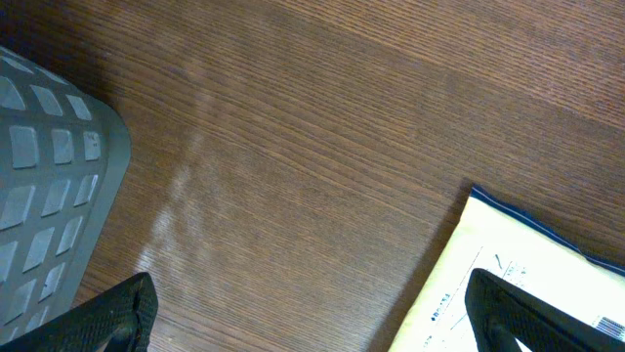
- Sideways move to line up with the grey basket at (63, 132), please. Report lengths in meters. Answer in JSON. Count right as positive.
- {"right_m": -0.139}
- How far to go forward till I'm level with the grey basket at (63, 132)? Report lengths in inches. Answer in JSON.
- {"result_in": 3.8}
